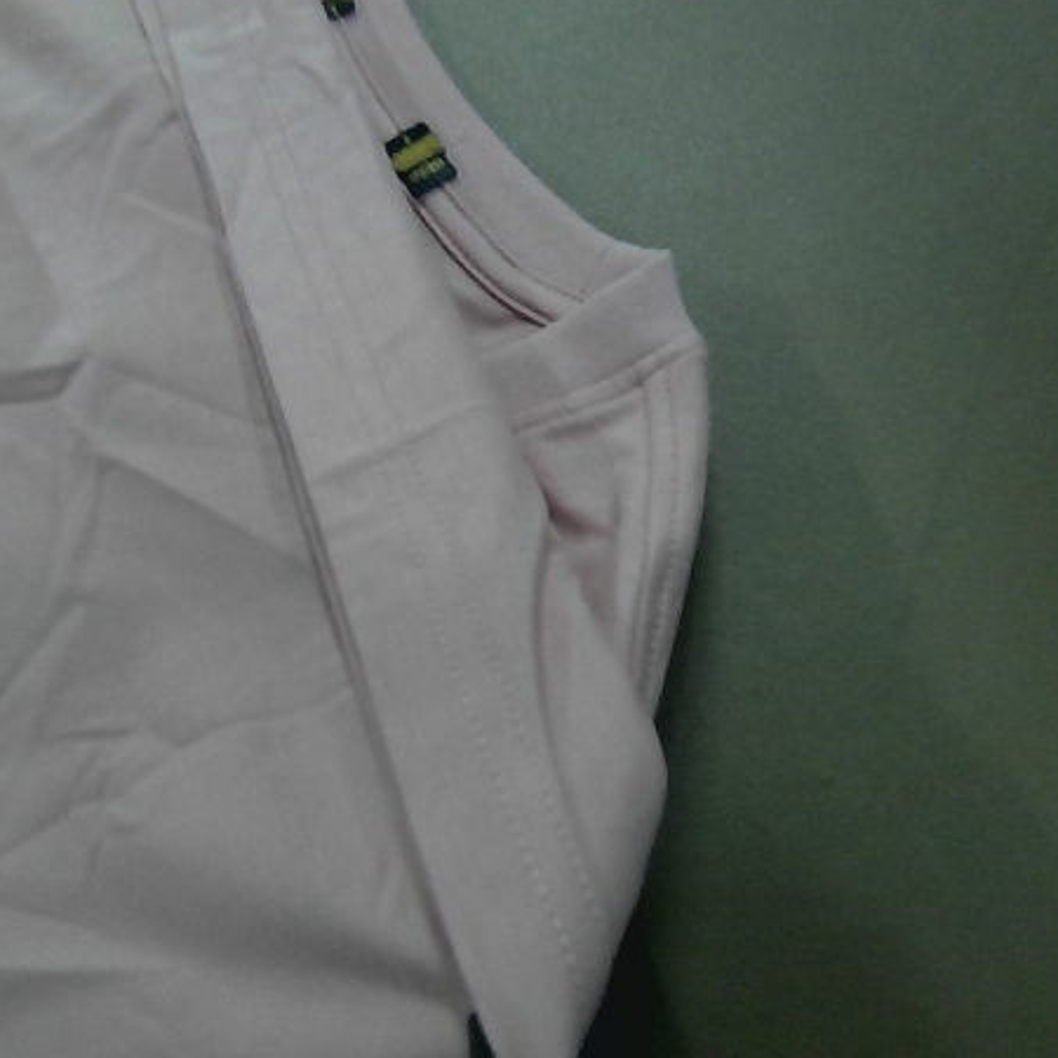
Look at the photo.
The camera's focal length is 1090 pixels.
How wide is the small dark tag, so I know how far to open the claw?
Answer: 1.3 cm.
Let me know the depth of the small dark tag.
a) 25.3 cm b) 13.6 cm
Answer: a
